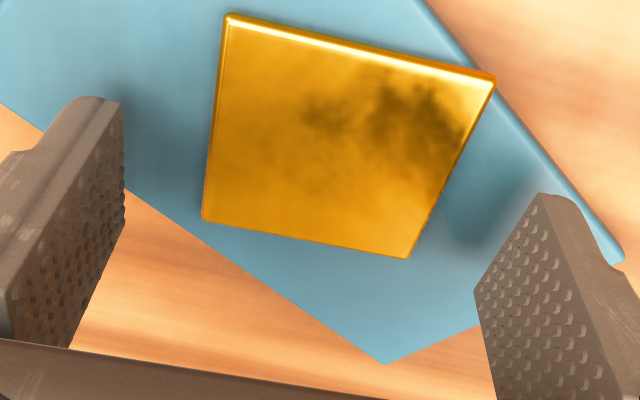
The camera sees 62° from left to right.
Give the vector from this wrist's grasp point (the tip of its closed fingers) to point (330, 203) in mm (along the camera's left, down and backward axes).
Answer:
(-2, -1, -8)

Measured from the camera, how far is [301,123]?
0.123 metres

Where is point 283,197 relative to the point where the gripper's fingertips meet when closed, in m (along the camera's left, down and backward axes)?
(0.010, -0.003, -0.007)

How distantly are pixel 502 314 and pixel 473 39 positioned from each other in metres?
0.065

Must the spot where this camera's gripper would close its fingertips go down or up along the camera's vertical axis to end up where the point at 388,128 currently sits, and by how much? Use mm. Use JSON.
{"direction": "up", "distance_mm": 19}

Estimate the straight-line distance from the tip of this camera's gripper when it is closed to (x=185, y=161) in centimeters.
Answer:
3.7

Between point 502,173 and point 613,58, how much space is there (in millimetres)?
36

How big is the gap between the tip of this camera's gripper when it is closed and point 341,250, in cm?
2.9

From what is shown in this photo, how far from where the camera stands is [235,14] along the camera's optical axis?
10.8 cm

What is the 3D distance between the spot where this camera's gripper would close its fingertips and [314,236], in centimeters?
1.8

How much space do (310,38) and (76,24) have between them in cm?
5.0

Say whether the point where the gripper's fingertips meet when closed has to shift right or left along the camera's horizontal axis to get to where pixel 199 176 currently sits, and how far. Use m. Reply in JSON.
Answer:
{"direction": "left", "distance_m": 0.032}

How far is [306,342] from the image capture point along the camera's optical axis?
7.94 inches

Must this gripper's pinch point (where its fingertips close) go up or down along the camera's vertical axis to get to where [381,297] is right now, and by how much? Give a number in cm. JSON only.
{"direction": "down", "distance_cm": 2.9}

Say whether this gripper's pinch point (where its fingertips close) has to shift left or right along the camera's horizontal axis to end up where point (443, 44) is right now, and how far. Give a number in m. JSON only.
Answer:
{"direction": "right", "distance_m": 0.026}

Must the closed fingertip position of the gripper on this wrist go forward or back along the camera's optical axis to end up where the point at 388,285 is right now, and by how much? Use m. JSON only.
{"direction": "forward", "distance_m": 0.034}

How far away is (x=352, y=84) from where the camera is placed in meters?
0.116

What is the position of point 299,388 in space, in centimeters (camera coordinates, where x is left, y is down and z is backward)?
(0.3, 2.3, -6.6)

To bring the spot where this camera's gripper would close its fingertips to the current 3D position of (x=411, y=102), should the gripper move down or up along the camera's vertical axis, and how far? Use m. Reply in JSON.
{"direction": "up", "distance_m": 0.024}

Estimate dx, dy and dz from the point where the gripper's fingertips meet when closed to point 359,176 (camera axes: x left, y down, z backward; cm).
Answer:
(-1.0, -0.8, -0.1)
